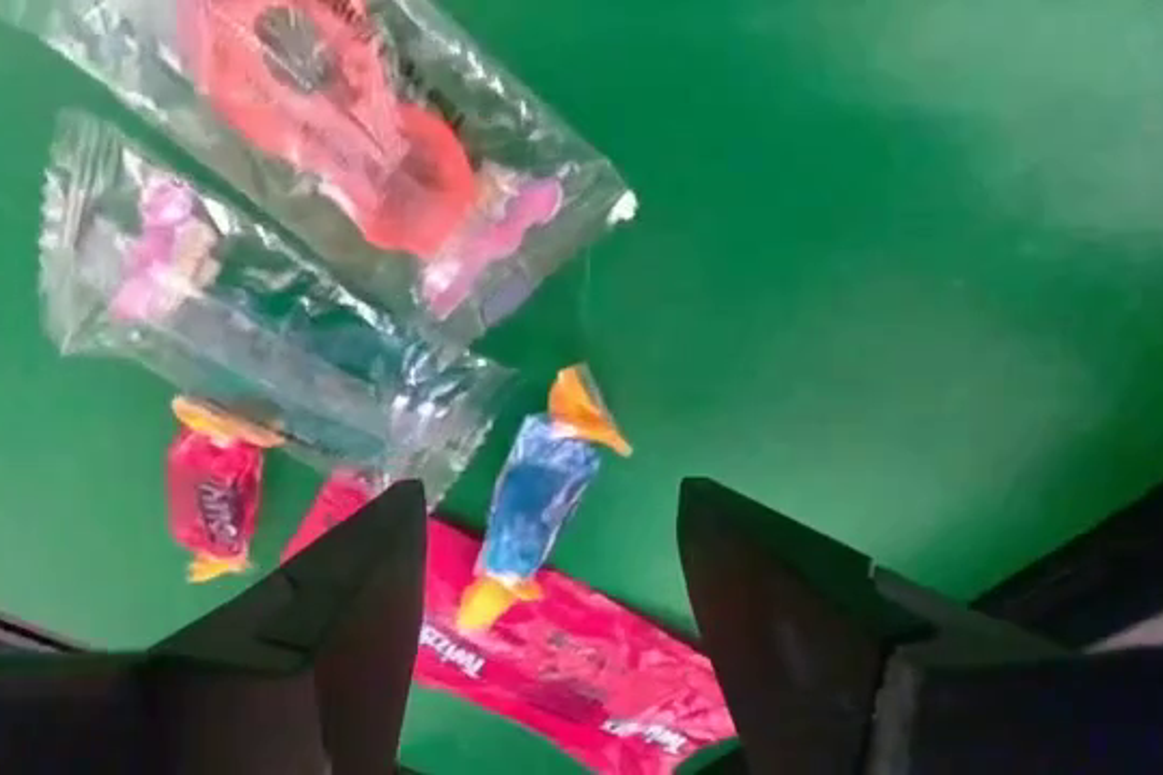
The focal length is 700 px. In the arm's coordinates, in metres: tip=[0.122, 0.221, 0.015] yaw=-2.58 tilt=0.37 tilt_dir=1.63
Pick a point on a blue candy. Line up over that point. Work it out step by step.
Blue candy: pixel (537, 494)
Spot straight below the gripper: (578, 432)
Gap right in the picture: about -0.006 m
Gap up in the picture: about -0.014 m
Picture right, in the arm's axes = (cos(yaw), sin(yaw)) = (cos(-2.58), sin(-2.58)) = (-0.846, -0.533)
Picture up, in the arm's axes = (-sin(yaw), cos(yaw)) = (0.533, -0.846)
Move = gap right * picture right + gap up * picture up = -0.006 * (-0.846, -0.533) + (-0.014) * (0.533, -0.846) = (-0.002, 0.015) m
Target = tip + move = (0.122, 0.221) + (-0.002, 0.015) = (0.120, 0.236) m
Length of the move = sqrt((-0.002)^2 + 0.015^2) = 0.015 m
Lined up to begin with (within 0.02 m)? 0.015 < 0.02, so yes
